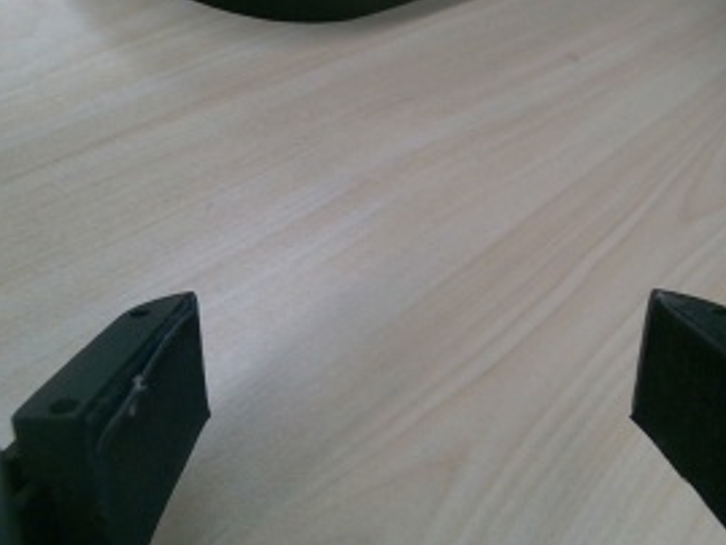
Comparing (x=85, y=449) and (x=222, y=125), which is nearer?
(x=85, y=449)

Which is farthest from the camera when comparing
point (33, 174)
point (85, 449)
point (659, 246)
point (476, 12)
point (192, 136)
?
point (476, 12)

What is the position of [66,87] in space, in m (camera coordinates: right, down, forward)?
(-0.081, -0.050, 0.161)

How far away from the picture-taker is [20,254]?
0.445 ft

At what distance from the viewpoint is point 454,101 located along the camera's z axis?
0.21m

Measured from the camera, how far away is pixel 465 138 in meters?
0.20

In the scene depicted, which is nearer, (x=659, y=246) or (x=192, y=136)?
(x=192, y=136)

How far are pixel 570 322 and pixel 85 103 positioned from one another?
153 mm

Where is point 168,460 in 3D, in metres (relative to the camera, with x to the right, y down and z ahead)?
(-0.028, 0.027, 0.083)

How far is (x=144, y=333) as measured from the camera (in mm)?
82

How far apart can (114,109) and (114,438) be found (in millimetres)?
122

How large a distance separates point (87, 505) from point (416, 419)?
0.314 ft

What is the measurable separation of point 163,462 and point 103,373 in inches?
0.69

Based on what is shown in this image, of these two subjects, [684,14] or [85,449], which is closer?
[85,449]

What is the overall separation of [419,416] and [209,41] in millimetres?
131

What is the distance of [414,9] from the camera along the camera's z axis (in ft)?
0.74

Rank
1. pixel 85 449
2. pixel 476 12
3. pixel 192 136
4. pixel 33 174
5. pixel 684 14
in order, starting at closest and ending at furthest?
pixel 85 449, pixel 33 174, pixel 192 136, pixel 476 12, pixel 684 14

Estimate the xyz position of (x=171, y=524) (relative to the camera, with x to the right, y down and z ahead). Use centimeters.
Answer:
(-4.0, 5.2, 12.0)

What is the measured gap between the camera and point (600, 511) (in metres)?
0.15

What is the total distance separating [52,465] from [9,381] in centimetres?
7.1

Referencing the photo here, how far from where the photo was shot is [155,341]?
0.08 meters

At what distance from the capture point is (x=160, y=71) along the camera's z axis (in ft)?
0.57

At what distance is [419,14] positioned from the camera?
227 mm
